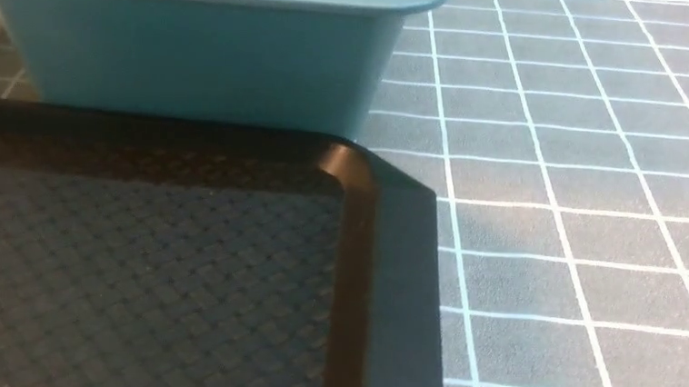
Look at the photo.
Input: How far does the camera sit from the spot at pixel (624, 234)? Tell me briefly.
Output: The depth of the spot at pixel (624, 234) is 40.7 cm.
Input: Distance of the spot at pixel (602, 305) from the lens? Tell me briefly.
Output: The spot at pixel (602, 305) lies at roughly 36.2 cm from the camera.
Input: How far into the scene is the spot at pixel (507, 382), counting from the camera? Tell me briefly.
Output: In this image, the depth of the spot at pixel (507, 382) is roughly 31.8 cm.
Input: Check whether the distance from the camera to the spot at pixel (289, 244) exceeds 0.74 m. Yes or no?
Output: No
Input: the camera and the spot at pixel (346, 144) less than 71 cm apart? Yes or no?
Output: Yes
